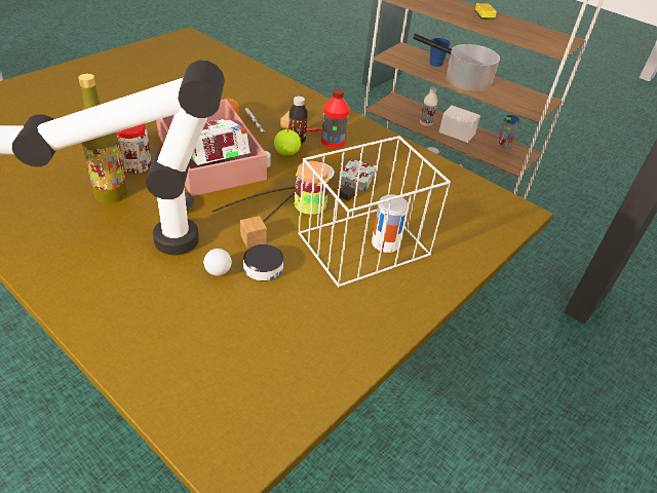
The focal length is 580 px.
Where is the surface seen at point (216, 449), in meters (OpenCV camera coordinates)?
(-0.182, 0.327, 0.931)

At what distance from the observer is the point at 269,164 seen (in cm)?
152.5

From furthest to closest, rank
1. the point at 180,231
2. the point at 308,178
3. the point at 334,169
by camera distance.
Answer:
1. the point at 334,169
2. the point at 308,178
3. the point at 180,231

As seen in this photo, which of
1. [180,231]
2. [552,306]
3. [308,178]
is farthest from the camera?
[552,306]

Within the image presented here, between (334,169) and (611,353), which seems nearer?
(334,169)

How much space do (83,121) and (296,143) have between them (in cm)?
58.5

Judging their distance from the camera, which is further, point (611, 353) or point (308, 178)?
point (611, 353)

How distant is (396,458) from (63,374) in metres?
1.064

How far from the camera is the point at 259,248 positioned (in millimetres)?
1240

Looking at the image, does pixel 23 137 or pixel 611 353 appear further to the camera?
pixel 611 353

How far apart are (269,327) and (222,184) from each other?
458mm

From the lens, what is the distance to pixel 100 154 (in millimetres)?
1272

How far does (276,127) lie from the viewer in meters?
1.676

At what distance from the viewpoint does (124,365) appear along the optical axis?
1.034m

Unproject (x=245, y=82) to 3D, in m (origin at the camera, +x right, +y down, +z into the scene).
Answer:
(-0.268, -0.530, 1.866)

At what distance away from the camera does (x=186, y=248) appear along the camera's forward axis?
4.090 ft

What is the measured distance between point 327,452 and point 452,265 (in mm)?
738

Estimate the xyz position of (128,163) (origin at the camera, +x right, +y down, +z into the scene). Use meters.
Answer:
(-0.495, -0.205, 1.430)

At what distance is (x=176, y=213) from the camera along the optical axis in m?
1.199

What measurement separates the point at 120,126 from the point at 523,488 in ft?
4.731

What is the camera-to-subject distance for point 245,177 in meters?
1.448

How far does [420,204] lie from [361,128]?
376 mm

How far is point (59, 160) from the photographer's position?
4.827 feet
